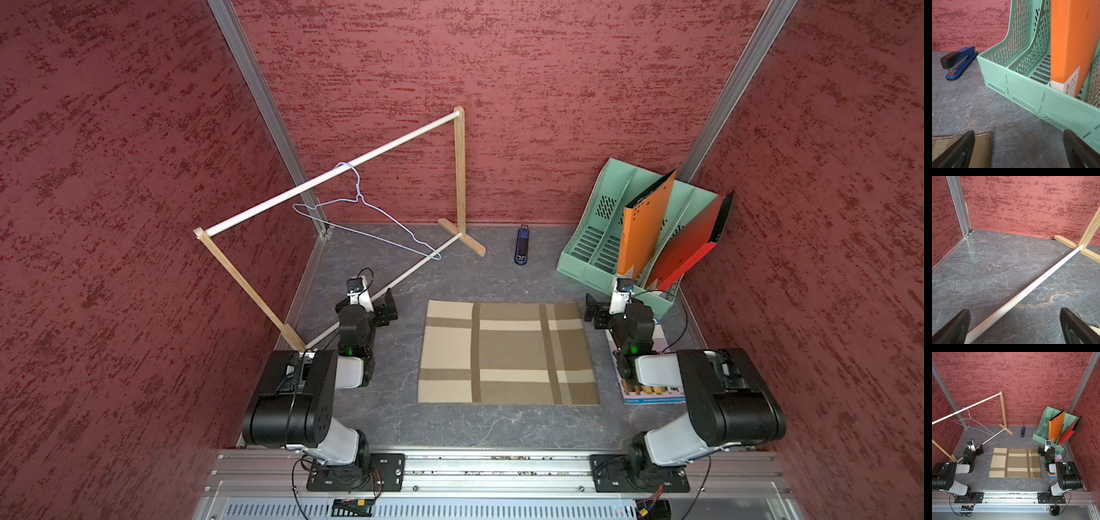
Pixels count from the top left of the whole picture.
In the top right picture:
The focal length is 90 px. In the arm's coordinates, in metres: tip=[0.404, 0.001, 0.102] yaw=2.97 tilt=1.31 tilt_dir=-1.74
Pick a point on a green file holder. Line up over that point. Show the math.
Green file holder: pixel (1030, 90)
Going straight down, the gripper lands at: (1019, 159)
Gap right in the image ≈ 0.020 m
Gap up in the image ≈ 0.080 m
Image right, in the arm's axes = (cos(yaw), sin(yaw)) = (cos(2.97), sin(2.97)) = (-0.985, 0.171)
Image up, in the arm's axes = (-sin(yaw), cos(yaw)) = (-0.171, -0.985)
Move = gap right × image right + gap up × image up = 0.020 × (-0.985, 0.171) + 0.080 × (-0.171, -0.985) = (-0.033, -0.075) m
New position = tip + move = (0.404, 0.001) + (-0.033, -0.075) = (0.371, -0.074) m
Length of the move = √((-0.033)² + (-0.075)²) = 0.082 m
Already lined up (within 0.02 m)? 0.082 ≥ 0.02, so no
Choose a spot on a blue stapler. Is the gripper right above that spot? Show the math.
Blue stapler: pixel (959, 62)
Going straight down, the gripper lands at: (1019, 159)
Gap right in the image ≈ -0.197 m
Gap up in the image ≈ 0.235 m
Image right, in the arm's axes = (cos(yaw), sin(yaw)) = (cos(2.97), sin(2.97)) = (-0.985, 0.171)
Image up, in the arm's axes = (-sin(yaw), cos(yaw)) = (-0.171, -0.985)
Move = gap right × image right + gap up × image up = -0.197 × (-0.985, 0.171) + 0.235 × (-0.171, -0.985) = (0.154, -0.265) m
New position = tip + move = (0.404, 0.001) + (0.154, -0.265) = (0.558, -0.264) m
Length of the move = √(0.154² + (-0.265)²) = 0.306 m
Lined up (within 0.02 m)? 0.306 ≥ 0.02, so no
